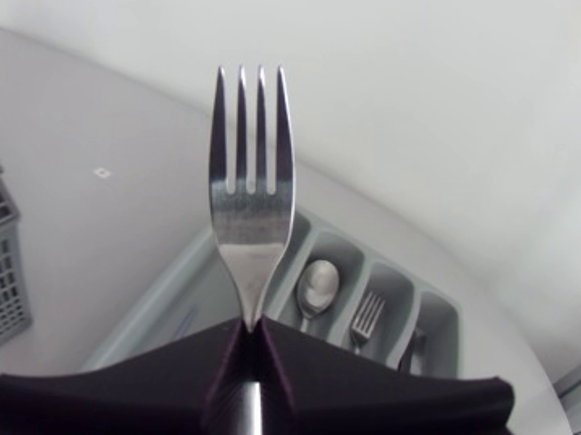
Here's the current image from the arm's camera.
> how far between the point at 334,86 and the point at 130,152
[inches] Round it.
13 inches.
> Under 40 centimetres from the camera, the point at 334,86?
No.
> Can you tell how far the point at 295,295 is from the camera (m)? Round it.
0.37 metres.
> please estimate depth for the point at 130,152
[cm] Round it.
45 centimetres.
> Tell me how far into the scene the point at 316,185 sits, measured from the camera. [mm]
582 millimetres.
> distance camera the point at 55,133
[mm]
415 millimetres.
